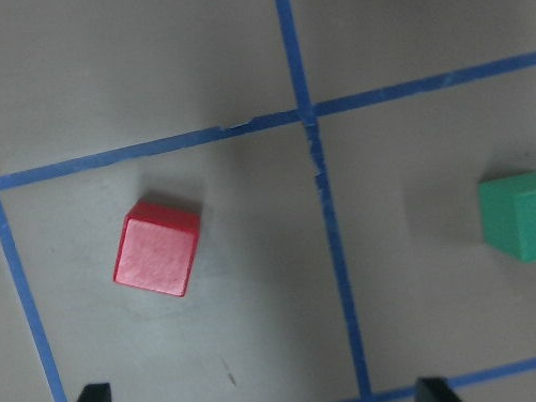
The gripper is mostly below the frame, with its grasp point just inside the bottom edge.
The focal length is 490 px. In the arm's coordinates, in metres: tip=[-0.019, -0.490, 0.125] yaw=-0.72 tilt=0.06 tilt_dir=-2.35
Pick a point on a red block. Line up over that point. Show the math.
Red block: at (156, 250)
Where the gripper would land: (241, 264)
Error right in the image ~ -0.050 m
Error up in the image ~ 0.016 m
Image right, in the arm's axes = (cos(yaw), sin(yaw)) = (cos(-0.72), sin(-0.72)) = (0.752, -0.659)
Image up, in the arm's axes = (-sin(yaw), cos(yaw)) = (0.659, 0.752)
Move = error right * image right + error up * image up = -0.050 * (0.752, -0.659) + 0.016 * (0.659, 0.752) = (-0.027, 0.045) m
Goal = tip + move = (-0.019, -0.490) + (-0.027, 0.045) = (-0.046, -0.445) m
Distance to move = sqrt((-0.027)**2 + 0.045**2) = 0.052 m
Already lined up (within 0.02 m)? 0.052 >= 0.02, so no
